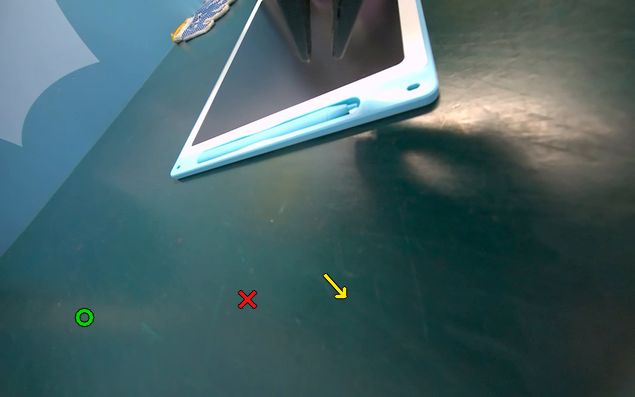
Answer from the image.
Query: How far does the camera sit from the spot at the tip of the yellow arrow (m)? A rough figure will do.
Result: 0.07 m.
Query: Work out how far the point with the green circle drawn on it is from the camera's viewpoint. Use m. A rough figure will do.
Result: 0.15 m.
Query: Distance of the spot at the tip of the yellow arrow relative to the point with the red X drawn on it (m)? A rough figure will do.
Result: 0.04 m.
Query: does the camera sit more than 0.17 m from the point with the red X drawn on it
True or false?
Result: False.
